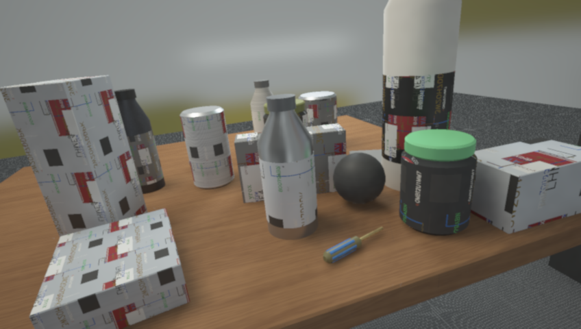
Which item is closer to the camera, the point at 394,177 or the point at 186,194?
the point at 394,177

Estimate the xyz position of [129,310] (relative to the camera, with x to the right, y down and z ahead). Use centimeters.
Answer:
(-12.9, 11.7, 24.9)

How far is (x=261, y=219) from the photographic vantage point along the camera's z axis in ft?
1.293

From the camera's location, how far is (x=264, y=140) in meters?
0.319

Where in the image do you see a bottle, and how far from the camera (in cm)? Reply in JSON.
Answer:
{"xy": [288, 171], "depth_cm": 31.8}

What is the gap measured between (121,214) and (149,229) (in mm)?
78

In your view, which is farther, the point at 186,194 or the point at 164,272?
the point at 186,194

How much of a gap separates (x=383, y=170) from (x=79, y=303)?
329mm

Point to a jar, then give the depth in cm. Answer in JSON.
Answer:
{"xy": [437, 181], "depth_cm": 30.4}

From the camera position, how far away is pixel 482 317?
1.198 metres

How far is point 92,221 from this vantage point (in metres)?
0.346

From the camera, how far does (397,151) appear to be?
1.373ft

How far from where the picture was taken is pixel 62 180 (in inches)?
12.99

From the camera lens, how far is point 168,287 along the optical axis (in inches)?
10.18

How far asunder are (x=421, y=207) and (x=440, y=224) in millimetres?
25

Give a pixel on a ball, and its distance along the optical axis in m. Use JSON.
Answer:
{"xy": [359, 178], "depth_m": 0.373}

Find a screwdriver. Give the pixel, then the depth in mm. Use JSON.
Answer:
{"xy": [346, 247], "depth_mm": 308}

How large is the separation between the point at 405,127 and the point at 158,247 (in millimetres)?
316

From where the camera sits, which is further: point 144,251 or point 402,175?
point 402,175

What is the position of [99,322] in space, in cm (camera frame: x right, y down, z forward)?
(-14.8, 12.2, 24.1)

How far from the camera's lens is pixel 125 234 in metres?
0.311
